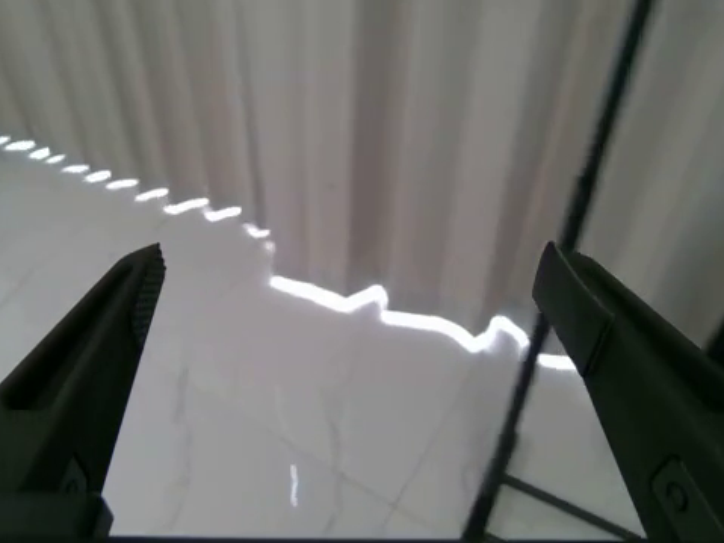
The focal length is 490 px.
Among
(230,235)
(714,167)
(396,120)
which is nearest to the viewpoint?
(714,167)

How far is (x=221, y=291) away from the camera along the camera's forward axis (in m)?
1.541

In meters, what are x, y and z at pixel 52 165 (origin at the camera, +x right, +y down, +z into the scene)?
(-1.434, -0.490, 2.132)

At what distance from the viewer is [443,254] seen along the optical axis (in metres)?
1.357

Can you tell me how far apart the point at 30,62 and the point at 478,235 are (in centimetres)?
189.3

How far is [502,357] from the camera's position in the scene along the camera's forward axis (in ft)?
4.432

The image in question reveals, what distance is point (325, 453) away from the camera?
112.1 cm

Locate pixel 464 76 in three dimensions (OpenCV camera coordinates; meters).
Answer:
(0.210, -0.402, 1.043)

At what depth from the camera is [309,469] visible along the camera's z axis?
1085mm

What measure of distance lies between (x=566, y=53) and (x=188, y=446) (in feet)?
3.767

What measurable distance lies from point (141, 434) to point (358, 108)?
3.121 ft

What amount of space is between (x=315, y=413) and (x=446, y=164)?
26.75 inches

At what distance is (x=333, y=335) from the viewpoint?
1.402 meters

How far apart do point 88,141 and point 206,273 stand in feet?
3.161

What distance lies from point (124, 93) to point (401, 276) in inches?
47.61

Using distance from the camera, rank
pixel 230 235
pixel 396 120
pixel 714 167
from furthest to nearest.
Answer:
pixel 230 235, pixel 396 120, pixel 714 167

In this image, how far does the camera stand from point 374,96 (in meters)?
1.182

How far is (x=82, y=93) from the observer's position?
1.826 metres

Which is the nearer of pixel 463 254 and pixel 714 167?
pixel 714 167

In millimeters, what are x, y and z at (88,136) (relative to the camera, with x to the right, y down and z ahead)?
(-1169, -576, 1988)

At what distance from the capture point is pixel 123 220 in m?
1.811

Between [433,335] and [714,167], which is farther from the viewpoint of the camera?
[433,335]

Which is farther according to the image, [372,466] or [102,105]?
[102,105]
